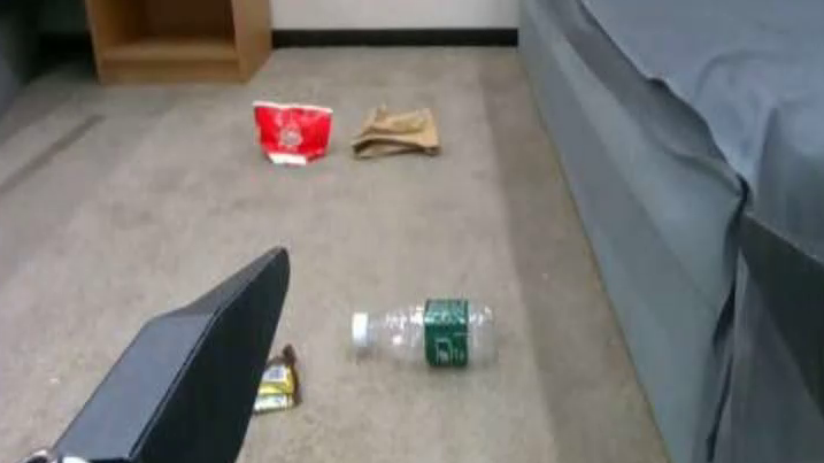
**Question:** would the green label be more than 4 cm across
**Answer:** yes

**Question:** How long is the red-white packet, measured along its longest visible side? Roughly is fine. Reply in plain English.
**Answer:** Tip to tip, the red-white packet measures about 15 cm.

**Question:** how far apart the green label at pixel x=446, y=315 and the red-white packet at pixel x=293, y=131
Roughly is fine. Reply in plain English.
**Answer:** The distance separating the green label at pixel x=446, y=315 and the red-white packet at pixel x=293, y=131 is roughly 63 cm.

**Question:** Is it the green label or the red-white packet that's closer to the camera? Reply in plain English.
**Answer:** Of the green label and the red-white packet, the lower depth value goes to the green label.

